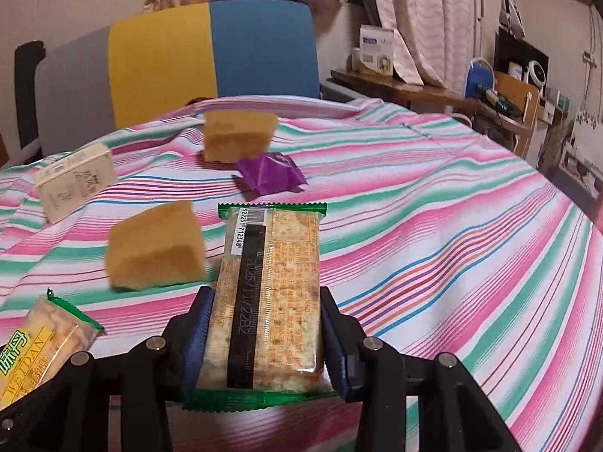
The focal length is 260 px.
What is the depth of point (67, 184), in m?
0.22
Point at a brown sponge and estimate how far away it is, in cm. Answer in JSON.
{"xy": [155, 247], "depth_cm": 15.9}
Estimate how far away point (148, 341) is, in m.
0.07
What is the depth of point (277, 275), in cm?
11.1
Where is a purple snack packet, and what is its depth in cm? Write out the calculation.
Pixel: (267, 173)
Edges: (244, 179), (297, 166)
Size in pixels = sqrt((297 - 244)**2 + (179 - 166)**2) = 55 px
True size ~ 5.3 cm
Depth = focal length * true size / size in pixels = 260 * 5.3 / 55 = 25.1 cm
